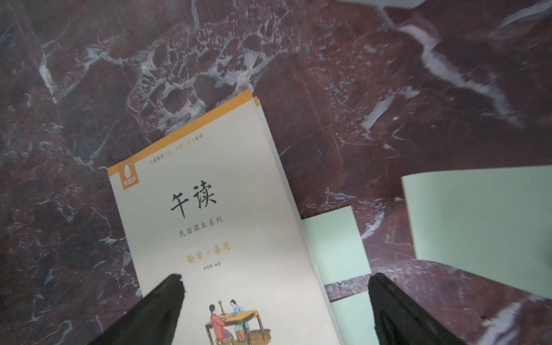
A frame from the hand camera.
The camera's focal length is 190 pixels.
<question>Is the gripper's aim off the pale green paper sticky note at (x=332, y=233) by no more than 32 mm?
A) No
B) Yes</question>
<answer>A</answer>
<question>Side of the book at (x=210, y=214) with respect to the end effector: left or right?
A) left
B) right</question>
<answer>A</answer>
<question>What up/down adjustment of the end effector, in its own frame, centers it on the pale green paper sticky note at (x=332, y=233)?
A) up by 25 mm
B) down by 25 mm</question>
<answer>B</answer>
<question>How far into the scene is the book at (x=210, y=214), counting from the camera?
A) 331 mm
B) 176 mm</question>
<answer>B</answer>
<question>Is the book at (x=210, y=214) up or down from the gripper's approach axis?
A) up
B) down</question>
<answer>B</answer>
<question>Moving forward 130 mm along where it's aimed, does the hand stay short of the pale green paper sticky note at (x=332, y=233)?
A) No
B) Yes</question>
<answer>A</answer>
